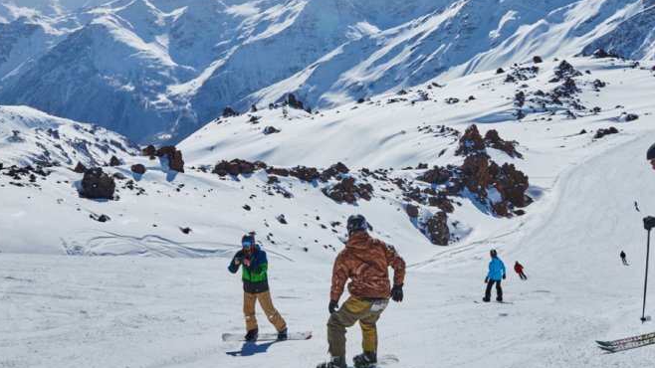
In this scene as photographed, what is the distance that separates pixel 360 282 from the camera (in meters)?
8.18

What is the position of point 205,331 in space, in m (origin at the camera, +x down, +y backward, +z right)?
(2.76, -12.14, -2.28)

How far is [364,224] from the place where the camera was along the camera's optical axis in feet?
27.8

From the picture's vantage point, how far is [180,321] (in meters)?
12.9

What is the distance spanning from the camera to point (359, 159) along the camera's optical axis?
74.9 metres

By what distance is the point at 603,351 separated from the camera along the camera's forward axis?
8150 millimetres

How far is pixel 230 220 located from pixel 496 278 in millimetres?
14078

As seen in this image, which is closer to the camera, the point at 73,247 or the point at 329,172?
the point at 73,247

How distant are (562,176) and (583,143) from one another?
15366mm

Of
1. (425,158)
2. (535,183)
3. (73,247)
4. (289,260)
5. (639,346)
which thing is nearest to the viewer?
(639,346)

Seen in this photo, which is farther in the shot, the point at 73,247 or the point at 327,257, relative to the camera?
the point at 327,257

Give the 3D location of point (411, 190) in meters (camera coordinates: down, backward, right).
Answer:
(0.43, -43.76, 5.69)

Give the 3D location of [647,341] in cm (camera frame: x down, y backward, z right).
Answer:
(196, -807, 398)

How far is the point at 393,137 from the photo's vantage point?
256 ft

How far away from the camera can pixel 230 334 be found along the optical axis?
452 inches

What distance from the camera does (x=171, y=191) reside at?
32.3 meters

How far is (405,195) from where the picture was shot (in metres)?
42.1

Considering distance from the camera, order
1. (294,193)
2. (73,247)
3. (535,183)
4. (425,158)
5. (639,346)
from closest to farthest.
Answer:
1. (639,346)
2. (73,247)
3. (294,193)
4. (535,183)
5. (425,158)

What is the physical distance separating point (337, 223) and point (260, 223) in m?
5.92

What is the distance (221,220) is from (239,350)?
1881 centimetres

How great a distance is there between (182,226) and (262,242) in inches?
136

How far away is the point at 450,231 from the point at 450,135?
32.4 meters

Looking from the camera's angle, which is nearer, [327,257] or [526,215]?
[327,257]
